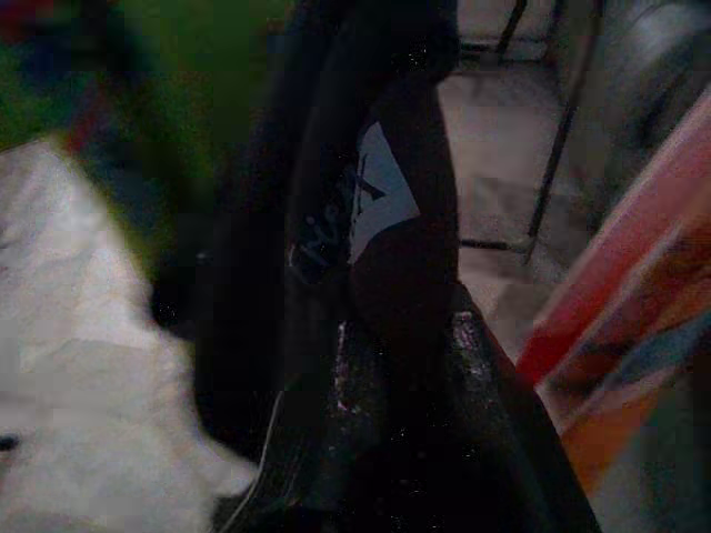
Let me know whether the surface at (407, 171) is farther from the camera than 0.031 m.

yes

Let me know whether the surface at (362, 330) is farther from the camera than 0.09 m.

no

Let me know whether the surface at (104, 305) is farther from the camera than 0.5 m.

yes

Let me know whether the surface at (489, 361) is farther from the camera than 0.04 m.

yes

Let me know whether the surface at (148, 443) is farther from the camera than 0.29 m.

yes

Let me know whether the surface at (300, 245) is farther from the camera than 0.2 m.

no

